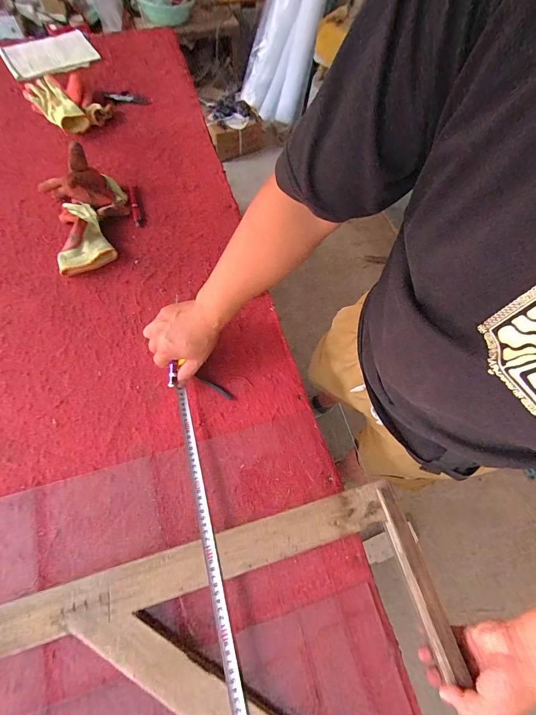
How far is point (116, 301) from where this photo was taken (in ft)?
2.232

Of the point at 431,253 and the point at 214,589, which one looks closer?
the point at 431,253

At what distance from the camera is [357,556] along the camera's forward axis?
51.0cm

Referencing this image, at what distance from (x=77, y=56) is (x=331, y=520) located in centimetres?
173.7

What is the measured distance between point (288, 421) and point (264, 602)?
0.274 m

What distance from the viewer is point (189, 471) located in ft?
1.735

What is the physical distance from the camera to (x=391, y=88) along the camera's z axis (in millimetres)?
224

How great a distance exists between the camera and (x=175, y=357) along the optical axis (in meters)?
0.545

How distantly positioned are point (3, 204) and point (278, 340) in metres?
0.761

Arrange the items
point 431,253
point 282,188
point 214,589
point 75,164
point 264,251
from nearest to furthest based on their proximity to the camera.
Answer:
point 431,253 < point 282,188 < point 264,251 < point 214,589 < point 75,164

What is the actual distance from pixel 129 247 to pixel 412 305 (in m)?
0.673

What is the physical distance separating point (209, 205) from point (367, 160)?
614 mm

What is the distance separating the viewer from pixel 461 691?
41.1cm

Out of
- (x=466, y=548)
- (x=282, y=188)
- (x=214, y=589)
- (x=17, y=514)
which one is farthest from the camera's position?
(x=466, y=548)

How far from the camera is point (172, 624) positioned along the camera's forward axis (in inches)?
18.57

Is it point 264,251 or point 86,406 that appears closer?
point 264,251

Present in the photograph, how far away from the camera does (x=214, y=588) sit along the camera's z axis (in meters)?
0.463

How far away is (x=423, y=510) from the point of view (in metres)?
1.335

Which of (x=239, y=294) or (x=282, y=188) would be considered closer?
(x=282, y=188)

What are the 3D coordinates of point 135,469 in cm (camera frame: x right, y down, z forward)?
(-22.7, 19.1, 54.3)

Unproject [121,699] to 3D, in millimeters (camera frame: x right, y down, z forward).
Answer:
(-199, 465, 431)

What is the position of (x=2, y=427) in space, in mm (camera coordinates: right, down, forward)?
(-479, 127, 572)

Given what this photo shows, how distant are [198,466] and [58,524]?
0.781 ft
